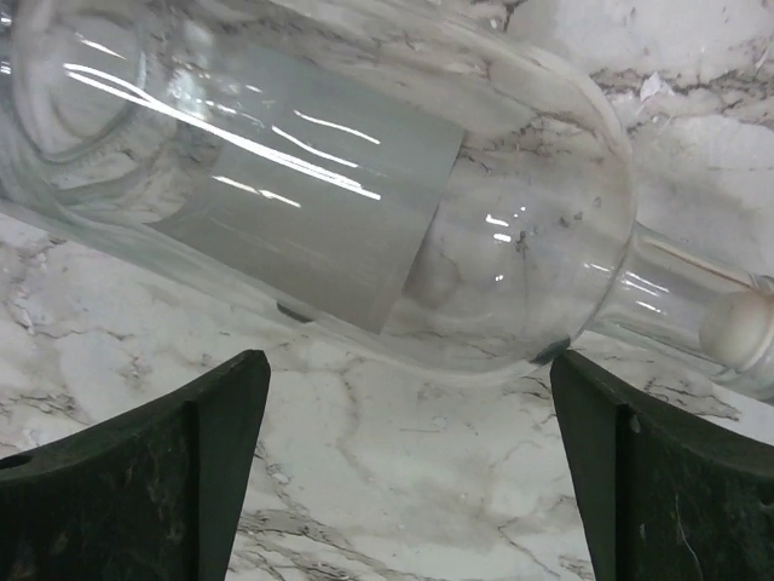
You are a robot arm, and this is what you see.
Q: How far does the TCP still need to travel forward to reach the level of the bottle? (in inches)
A: Along the gripper's pointing direction, the bottle lies ahead of the fingertips by 1.6 in.
Q: Need the left-right offset of the bottle wrt the fingertips. (in inches)
A: The TCP must translate sideways to align with the bottle, by 0.7 in left.
